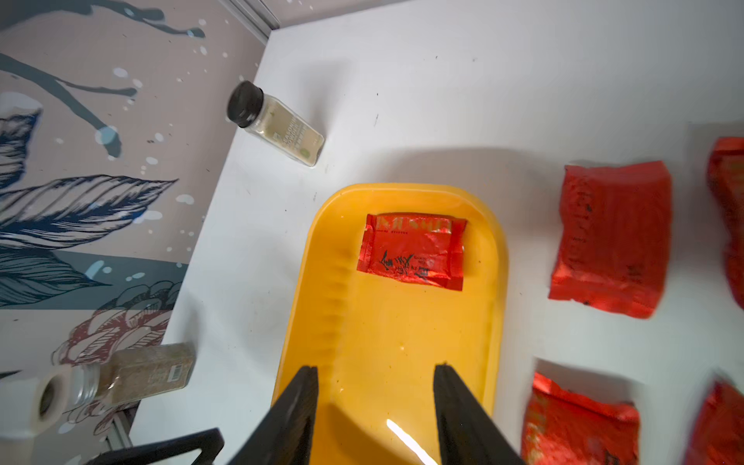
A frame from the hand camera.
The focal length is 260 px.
<question>Which side of the image, right or left, is farther from the spice jar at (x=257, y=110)?</question>
<answer>right</answer>
<question>If the image centre were the origin and the x-axis pointed left, would the spice jar's x value be positive or negative?</question>
<answer>positive</answer>
